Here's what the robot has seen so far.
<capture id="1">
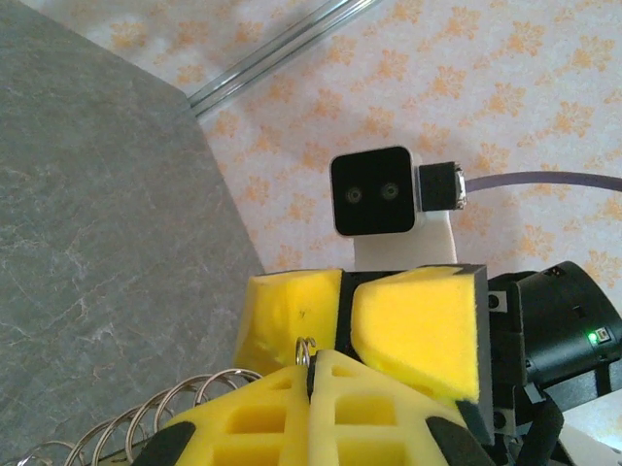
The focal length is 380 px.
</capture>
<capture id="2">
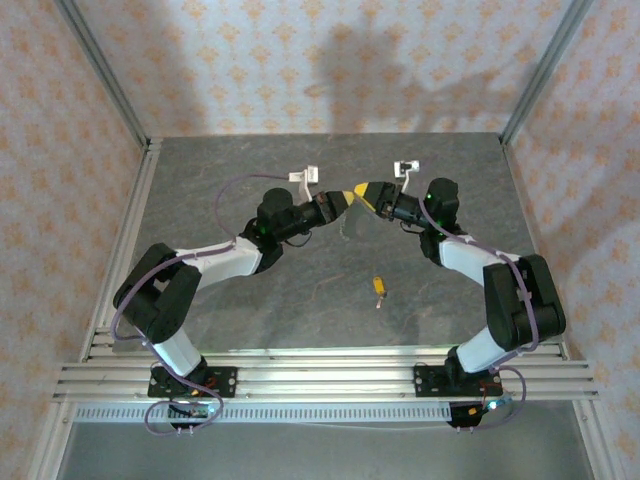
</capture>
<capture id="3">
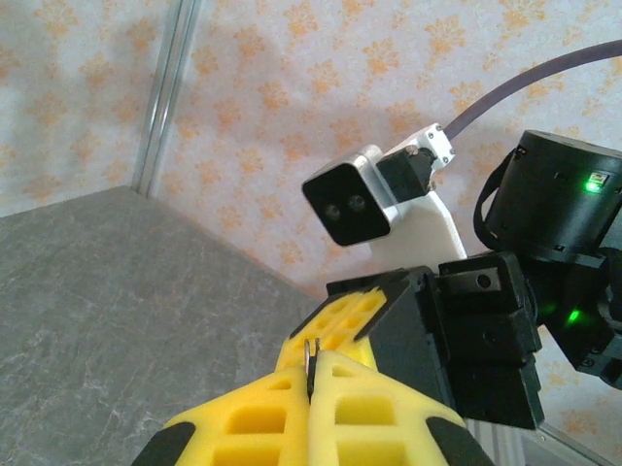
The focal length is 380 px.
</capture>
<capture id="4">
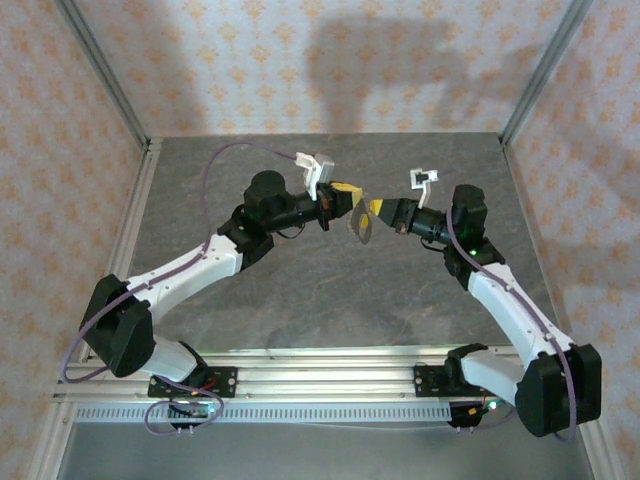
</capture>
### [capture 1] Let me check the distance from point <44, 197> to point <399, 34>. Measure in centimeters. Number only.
57.0

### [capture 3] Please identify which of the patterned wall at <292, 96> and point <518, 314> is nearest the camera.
point <518, 314>

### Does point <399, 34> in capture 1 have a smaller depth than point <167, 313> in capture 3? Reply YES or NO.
NO

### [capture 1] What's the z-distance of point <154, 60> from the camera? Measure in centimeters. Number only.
58.6

